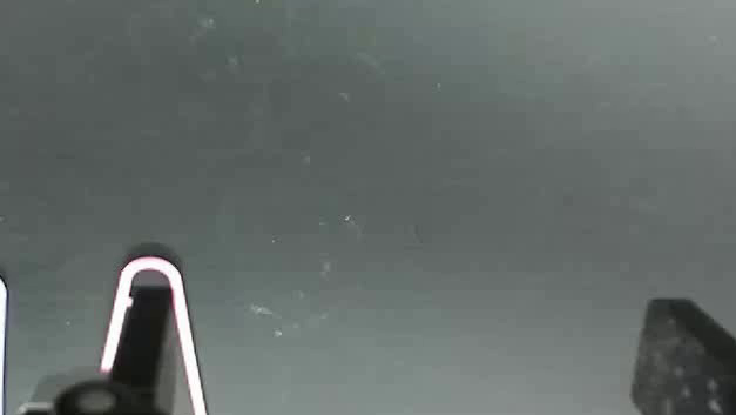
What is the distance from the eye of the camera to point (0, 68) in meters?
0.460

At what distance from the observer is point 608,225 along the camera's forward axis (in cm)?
57.3

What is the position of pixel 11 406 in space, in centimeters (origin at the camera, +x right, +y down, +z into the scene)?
(-25.5, 14.2, 58.6)

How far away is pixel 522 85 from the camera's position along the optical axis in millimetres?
512

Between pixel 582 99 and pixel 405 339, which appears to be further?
pixel 405 339

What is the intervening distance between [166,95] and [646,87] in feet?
0.904

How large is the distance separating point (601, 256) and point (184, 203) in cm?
27.2

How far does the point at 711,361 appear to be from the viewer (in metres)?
0.145

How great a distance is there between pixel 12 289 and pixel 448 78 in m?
0.304

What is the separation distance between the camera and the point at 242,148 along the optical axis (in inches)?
19.97

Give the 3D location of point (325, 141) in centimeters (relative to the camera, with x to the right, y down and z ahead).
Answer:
(-2.6, -3.9, 51.2)

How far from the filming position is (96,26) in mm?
456

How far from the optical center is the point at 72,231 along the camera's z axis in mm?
518

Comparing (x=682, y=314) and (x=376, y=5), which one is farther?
(x=376, y=5)

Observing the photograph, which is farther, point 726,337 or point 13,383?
point 13,383

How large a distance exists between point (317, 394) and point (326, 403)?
11 millimetres

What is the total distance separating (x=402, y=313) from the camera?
58.8 cm

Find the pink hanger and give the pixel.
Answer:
(191,369)
